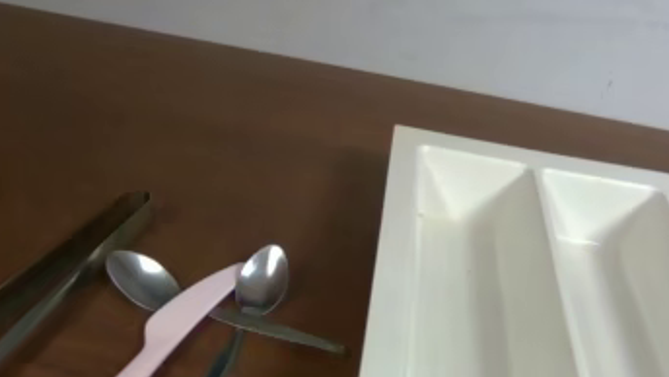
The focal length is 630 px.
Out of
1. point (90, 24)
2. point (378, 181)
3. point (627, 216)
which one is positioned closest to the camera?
point (627, 216)

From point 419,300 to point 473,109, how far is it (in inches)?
10.46

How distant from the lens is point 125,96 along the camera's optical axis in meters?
0.514

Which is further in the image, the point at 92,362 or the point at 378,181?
the point at 378,181

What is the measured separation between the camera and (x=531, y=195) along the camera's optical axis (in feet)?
1.275

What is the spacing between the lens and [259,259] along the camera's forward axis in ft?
1.080

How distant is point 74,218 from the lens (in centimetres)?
37.8

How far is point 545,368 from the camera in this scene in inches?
11.46

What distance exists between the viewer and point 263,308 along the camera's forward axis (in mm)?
332

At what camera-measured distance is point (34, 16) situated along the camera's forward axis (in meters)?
0.628

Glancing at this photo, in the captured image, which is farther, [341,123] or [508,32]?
[508,32]

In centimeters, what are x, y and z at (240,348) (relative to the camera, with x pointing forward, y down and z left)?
(30.9, 8.0, 4.7)

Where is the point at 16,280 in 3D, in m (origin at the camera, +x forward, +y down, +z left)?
(0.321, 0.048, 0.165)

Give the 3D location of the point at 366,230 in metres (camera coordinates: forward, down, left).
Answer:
(0.406, 0.027, -0.020)

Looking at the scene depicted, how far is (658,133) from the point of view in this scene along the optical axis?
0.585 metres

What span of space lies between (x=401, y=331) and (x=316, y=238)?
0.136 metres

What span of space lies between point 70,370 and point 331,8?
0.414m

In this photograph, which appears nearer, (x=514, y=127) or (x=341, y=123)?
(x=341, y=123)

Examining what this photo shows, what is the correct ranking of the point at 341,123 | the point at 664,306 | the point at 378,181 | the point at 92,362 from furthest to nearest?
the point at 341,123
the point at 378,181
the point at 664,306
the point at 92,362

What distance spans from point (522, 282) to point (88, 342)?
0.761 feet

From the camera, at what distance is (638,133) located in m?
0.579

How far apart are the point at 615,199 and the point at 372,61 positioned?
282mm

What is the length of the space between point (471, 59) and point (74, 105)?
0.349 meters
